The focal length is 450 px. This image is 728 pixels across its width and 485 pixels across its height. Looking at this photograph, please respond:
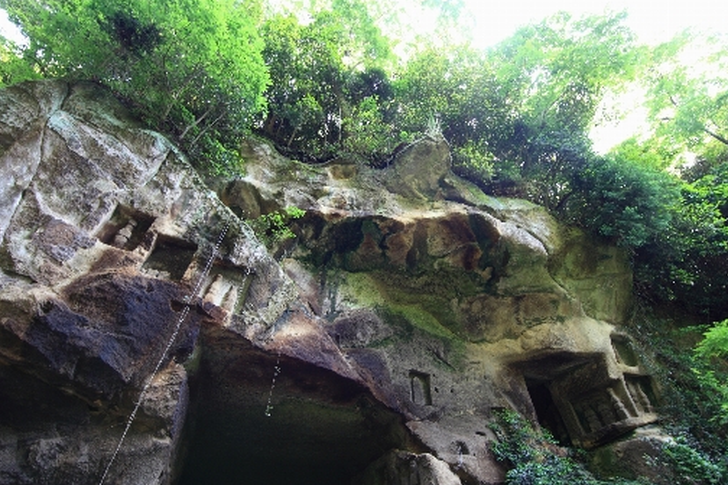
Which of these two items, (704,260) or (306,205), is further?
(704,260)

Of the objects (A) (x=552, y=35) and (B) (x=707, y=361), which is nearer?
(B) (x=707, y=361)

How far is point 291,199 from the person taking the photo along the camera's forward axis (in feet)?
35.4

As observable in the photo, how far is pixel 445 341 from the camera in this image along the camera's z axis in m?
11.0

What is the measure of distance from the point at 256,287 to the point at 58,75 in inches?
254

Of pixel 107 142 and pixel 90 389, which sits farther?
pixel 107 142

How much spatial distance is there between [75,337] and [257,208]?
5.26 m

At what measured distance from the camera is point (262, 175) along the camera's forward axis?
1111 centimetres

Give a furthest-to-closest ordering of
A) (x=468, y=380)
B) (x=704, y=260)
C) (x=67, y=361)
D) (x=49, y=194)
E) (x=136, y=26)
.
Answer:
(x=704, y=260)
(x=468, y=380)
(x=136, y=26)
(x=49, y=194)
(x=67, y=361)

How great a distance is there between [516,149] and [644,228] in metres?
4.41

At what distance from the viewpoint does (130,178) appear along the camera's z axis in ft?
26.6

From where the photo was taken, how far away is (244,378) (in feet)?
27.0

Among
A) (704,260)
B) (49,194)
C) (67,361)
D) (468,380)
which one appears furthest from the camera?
(704,260)

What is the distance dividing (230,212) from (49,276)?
10.4 ft

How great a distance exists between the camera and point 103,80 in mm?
9185

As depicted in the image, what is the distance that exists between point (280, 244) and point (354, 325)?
2.56 metres

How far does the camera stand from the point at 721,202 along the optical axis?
46.2 ft

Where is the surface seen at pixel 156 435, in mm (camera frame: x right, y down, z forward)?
(-3174, 2955, 6760)

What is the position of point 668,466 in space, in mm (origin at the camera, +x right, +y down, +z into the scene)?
(6299, 4658, 9202)

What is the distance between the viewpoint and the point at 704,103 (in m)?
15.6

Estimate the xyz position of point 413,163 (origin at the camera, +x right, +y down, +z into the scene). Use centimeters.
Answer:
(131, -207, 1185)

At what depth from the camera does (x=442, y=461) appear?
326 inches

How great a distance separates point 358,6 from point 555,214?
954 cm
